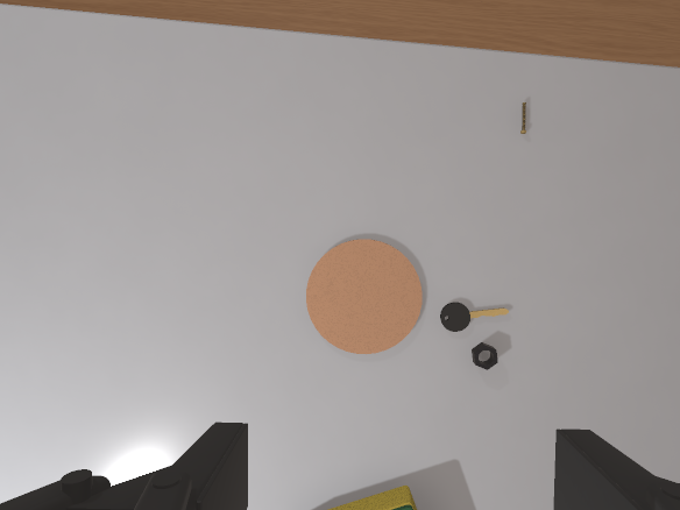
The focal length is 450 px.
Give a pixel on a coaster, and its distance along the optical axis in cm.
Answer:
[363,296], 39.2 cm

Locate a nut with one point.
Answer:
(489, 361)

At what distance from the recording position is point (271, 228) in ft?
1.300

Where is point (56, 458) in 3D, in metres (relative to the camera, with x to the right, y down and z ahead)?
(-0.265, 0.190, 0.423)

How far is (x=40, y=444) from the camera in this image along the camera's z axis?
42.3cm

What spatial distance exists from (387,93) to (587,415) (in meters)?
0.331

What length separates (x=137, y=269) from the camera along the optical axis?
0.406m

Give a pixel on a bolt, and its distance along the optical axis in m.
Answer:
(523, 122), 0.375 m

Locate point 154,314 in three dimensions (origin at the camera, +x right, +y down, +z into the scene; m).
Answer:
(-0.167, 0.054, 0.408)

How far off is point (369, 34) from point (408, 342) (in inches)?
37.56

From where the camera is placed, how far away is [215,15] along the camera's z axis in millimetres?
1135

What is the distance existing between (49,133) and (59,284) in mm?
135

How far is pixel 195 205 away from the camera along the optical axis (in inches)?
15.69

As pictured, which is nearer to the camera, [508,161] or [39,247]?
[508,161]

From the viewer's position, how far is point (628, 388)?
0.389 m

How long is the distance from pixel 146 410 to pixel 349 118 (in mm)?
321

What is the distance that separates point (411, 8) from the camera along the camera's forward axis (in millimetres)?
1107

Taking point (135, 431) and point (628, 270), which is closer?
point (628, 270)

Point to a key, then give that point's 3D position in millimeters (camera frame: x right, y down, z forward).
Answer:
(464, 316), at (108, 53, 389)

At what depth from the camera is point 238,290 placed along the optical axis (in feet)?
1.319
